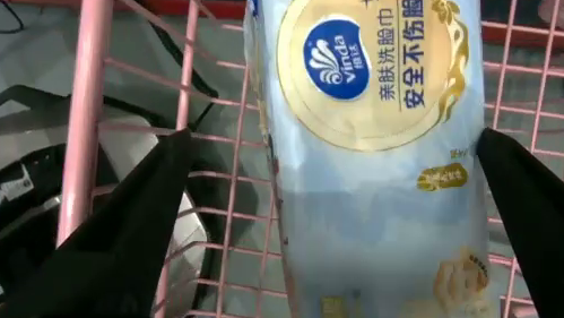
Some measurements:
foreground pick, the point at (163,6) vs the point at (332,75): The point at (332,75).
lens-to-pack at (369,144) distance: 11.4 cm.
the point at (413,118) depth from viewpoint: 11.4 cm.
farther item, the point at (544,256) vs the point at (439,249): The point at (439,249).
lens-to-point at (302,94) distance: 11.6 cm.
